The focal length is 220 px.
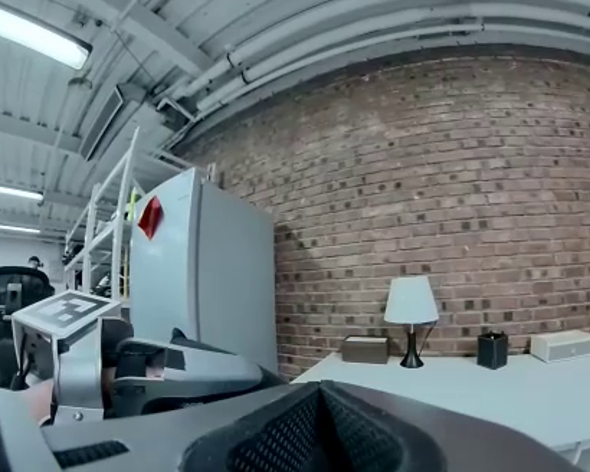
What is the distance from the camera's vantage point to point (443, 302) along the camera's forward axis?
0.800 m

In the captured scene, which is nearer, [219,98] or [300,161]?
[300,161]

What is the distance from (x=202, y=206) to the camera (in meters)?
0.828

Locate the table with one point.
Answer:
[536, 390]

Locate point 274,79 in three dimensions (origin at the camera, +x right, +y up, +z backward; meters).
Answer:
(-0.191, 1.285, -1.660)

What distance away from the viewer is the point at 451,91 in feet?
3.175

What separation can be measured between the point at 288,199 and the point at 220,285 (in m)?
0.694

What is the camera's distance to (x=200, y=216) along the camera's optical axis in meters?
0.816

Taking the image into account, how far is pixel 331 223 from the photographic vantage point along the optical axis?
1.160 m

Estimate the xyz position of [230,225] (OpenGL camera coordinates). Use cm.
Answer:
(-28.0, 5.1, -95.5)

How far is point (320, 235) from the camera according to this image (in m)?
1.181

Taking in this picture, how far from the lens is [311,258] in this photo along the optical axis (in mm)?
1177

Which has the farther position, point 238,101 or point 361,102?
point 238,101

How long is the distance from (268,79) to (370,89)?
0.711 metres

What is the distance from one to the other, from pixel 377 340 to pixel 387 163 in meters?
0.881

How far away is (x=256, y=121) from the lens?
1.656 meters

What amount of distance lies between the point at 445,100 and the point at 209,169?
5.321 feet

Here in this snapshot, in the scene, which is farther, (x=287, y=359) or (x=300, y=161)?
(x=300, y=161)
